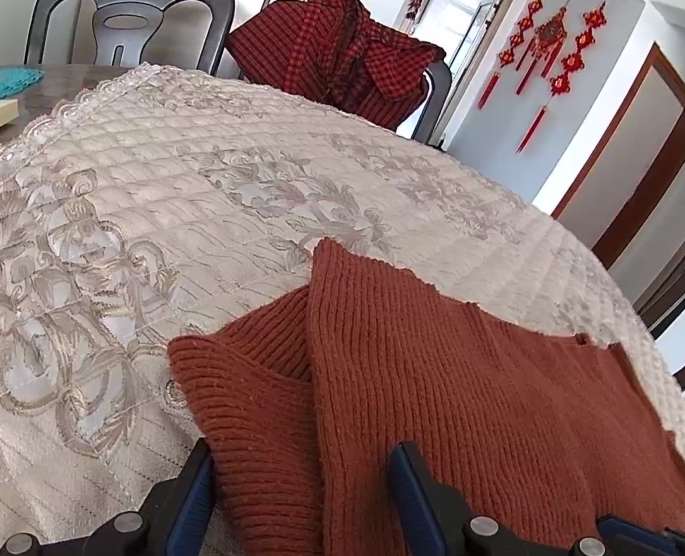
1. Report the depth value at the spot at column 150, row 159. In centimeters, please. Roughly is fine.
24 cm, roughly.
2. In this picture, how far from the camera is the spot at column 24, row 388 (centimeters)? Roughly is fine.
I'd say 9 cm.
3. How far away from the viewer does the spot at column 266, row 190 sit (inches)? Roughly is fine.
The depth is 10 in.
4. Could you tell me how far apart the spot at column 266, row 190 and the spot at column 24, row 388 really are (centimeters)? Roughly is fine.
I get 19 cm.
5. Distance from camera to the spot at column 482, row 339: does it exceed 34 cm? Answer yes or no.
No
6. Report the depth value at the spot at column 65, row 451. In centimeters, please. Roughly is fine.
It's roughly 9 cm from the lens.
